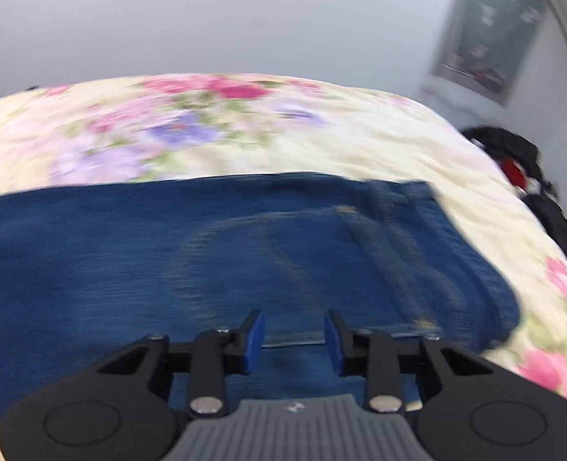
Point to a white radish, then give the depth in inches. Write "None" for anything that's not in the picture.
None
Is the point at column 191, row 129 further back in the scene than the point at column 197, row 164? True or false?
True.
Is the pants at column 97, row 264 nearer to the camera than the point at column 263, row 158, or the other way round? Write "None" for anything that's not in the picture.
The pants at column 97, row 264.
